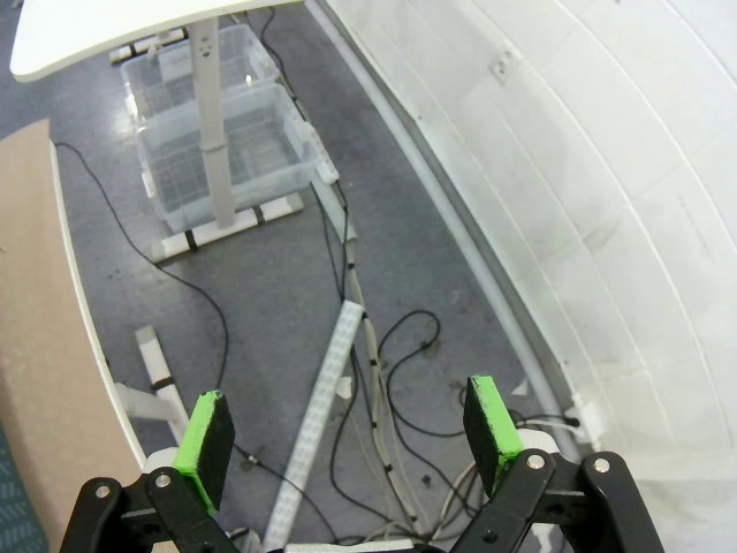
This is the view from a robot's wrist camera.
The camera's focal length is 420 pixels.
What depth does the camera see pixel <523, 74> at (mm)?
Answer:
Approximately 943 millimetres.
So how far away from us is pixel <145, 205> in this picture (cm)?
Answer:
About 123.7 centimetres.
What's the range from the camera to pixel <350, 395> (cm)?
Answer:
Maybe 119.1 centimetres.
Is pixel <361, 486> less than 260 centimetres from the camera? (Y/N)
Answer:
Y
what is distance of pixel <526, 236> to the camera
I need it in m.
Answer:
Maybe 1.196 metres.
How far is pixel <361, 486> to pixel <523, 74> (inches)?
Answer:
That's roughly 47.8 inches.
